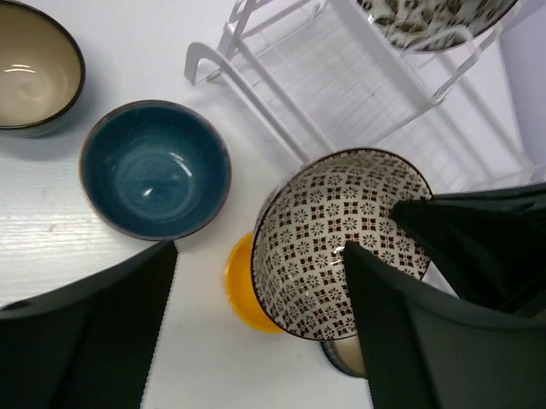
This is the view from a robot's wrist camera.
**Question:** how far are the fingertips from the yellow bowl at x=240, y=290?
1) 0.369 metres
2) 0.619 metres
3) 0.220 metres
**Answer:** 3

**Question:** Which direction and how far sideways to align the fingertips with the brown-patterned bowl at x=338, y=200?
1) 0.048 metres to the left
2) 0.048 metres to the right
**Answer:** 2

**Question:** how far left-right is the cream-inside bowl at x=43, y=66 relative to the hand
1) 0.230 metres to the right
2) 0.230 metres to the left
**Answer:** 2

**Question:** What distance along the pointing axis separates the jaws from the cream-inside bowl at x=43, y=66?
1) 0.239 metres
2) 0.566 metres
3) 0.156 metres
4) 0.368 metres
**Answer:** 1

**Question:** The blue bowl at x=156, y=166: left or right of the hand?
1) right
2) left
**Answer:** 2

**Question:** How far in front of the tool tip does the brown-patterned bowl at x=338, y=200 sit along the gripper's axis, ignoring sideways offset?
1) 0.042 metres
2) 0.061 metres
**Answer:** 2

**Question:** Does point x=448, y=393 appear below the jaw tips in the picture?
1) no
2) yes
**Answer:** 2

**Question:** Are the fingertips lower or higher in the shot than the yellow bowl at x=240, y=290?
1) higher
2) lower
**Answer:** 1

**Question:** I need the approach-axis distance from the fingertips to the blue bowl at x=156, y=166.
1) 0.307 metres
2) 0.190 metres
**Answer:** 2

